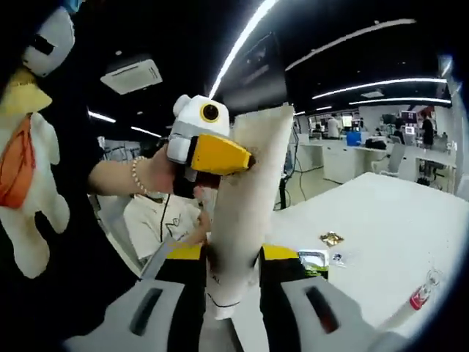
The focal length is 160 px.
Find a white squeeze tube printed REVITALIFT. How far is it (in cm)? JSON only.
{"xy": [245, 202], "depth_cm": 9.0}
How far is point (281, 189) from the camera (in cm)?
90.1
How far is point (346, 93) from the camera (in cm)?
400.5
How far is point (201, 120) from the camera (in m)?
0.186
